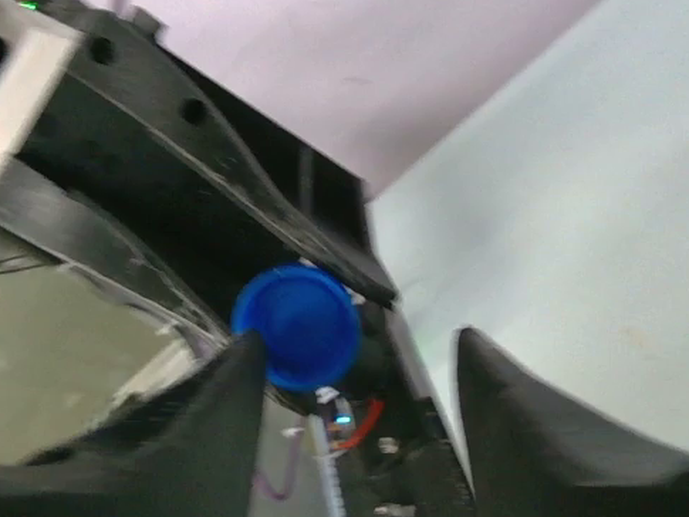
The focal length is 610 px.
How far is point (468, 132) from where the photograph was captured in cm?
74.6

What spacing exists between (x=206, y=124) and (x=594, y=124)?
1.715 ft

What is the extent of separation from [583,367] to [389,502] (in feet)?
0.644

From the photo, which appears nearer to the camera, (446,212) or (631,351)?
(631,351)

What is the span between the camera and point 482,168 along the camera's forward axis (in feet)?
2.257

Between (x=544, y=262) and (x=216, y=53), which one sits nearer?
(x=544, y=262)

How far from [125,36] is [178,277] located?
74 millimetres

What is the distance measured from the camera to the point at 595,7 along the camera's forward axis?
0.712 metres

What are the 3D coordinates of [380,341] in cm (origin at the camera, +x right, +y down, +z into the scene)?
(3.6, 8.3, 60.7)

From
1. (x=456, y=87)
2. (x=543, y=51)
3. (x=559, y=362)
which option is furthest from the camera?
(x=456, y=87)

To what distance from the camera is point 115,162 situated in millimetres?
192

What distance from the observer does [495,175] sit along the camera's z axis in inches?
26.22

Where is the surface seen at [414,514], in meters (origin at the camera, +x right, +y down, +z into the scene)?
(0.057, 0.209, 0.493)

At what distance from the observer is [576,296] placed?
50.8 centimetres

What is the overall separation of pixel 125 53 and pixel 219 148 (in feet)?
0.135

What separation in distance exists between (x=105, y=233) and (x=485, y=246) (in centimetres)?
47.9

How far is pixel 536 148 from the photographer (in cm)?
64.4

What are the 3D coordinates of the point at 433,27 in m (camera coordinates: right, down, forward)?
(0.108, -0.277, 0.733)

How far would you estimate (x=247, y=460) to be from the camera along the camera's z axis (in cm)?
11.9

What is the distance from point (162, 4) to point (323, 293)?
24.24 inches

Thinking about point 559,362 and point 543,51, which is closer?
point 559,362

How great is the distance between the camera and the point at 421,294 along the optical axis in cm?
64.1

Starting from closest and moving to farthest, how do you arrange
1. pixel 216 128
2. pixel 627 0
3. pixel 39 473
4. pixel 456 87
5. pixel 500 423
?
1. pixel 39 473
2. pixel 500 423
3. pixel 216 128
4. pixel 627 0
5. pixel 456 87
